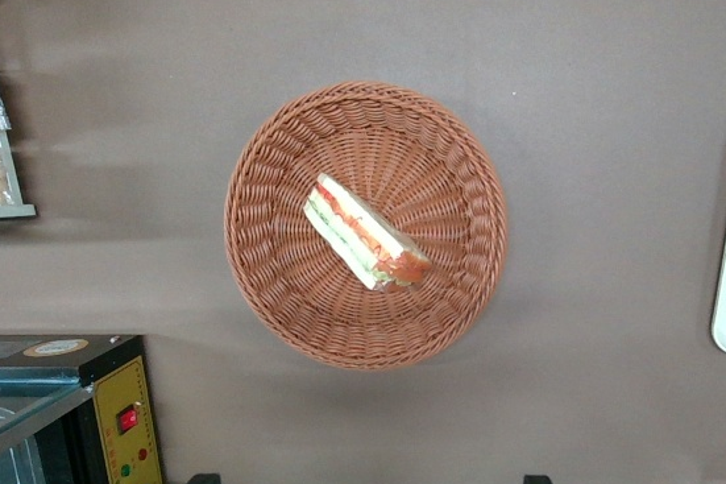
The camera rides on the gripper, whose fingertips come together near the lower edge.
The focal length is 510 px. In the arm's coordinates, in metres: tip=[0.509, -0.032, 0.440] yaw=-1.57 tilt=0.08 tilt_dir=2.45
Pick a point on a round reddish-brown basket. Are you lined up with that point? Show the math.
Round reddish-brown basket: at (389, 141)
Where the gripper would land: (421, 280)
Error right in the picture ≈ -0.032 m
Error up in the picture ≈ 0.149 m
Picture right, in the arm's axes = (cos(yaw), sin(yaw)) = (cos(-1.57), sin(-1.57)) = (0.001, -1.000)
Picture up, in the arm's axes = (-sin(yaw), cos(yaw)) = (1.000, 0.001)
Move = error right × picture right + error up × picture up = -0.032 × (0.001, -1.000) + 0.149 × (1.000, 0.001) = (0.149, 0.032) m
New position = tip + move = (0.509, -0.032) + (0.149, 0.032) = (0.658, 0.000) m
Length of the move = √(0.149² + 0.032²) = 0.152 m
Lined up (within 0.02 m)? 0.152 ≥ 0.02, so no
